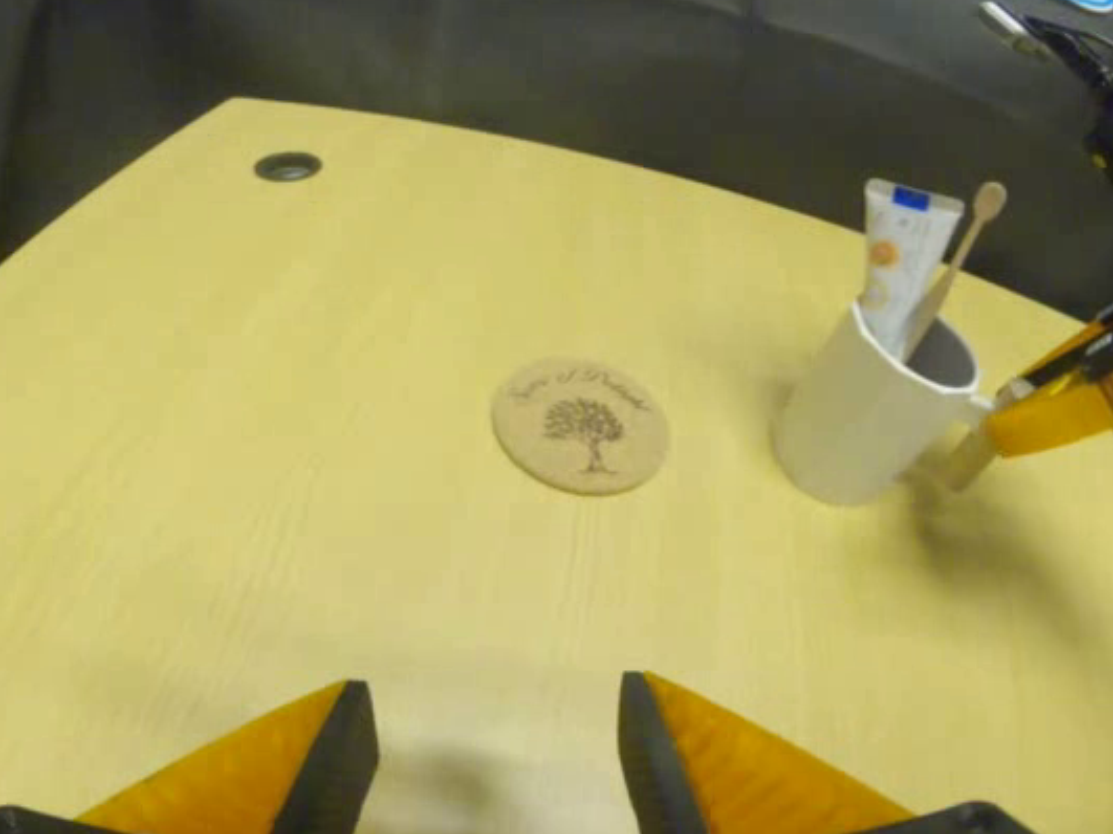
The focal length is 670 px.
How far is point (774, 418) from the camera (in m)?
0.40
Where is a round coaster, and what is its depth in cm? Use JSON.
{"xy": [579, 420], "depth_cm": 37.8}
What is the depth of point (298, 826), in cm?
8.3
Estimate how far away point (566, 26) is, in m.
0.59
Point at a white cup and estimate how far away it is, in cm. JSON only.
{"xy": [868, 413], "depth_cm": 31.1}
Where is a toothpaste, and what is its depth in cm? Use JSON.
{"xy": [914, 214], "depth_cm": 28.2}
